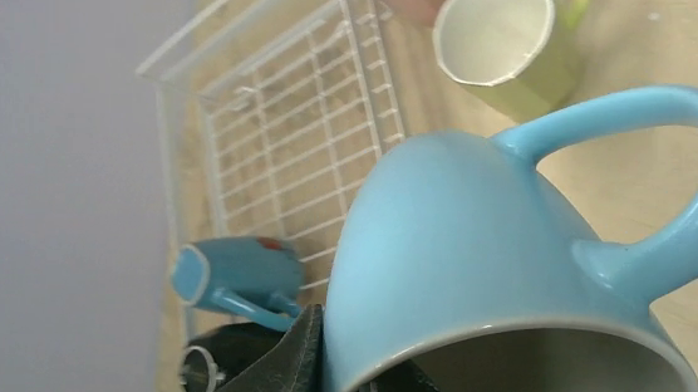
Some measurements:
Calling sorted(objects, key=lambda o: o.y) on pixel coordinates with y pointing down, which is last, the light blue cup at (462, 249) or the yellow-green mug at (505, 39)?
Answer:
the light blue cup
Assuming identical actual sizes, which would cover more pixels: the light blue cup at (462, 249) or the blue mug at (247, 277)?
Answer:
the light blue cup
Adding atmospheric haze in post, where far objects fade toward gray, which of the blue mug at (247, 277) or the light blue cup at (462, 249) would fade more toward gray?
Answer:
the blue mug
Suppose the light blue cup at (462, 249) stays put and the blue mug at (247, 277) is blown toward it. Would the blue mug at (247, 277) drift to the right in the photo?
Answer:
yes
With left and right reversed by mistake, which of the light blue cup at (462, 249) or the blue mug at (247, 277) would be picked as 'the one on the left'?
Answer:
the light blue cup
